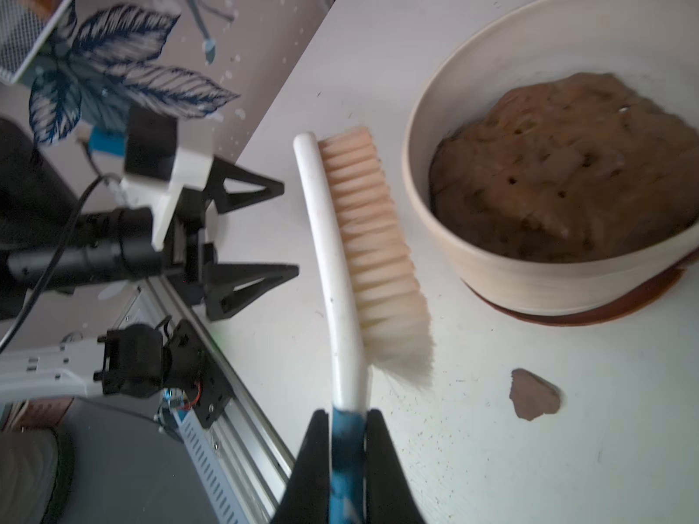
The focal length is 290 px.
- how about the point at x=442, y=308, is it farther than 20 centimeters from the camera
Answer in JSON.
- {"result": true}
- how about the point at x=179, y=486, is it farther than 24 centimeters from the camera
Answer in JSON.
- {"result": true}
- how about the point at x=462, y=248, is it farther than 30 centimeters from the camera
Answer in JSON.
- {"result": false}
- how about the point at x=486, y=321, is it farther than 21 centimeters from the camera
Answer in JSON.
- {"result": true}
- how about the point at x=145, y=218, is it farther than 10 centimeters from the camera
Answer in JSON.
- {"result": true}
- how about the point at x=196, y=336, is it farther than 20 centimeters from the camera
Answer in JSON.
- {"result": true}
